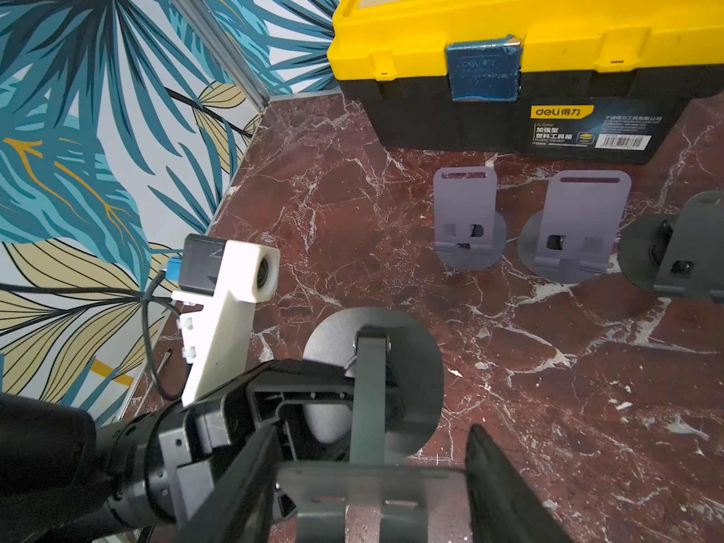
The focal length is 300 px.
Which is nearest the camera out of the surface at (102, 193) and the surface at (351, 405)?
surface at (351, 405)
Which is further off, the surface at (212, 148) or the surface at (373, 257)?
surface at (212, 148)
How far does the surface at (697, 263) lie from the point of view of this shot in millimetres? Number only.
238
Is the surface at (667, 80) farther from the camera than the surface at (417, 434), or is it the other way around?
surface at (667, 80)
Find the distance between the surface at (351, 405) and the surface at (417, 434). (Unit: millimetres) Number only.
42
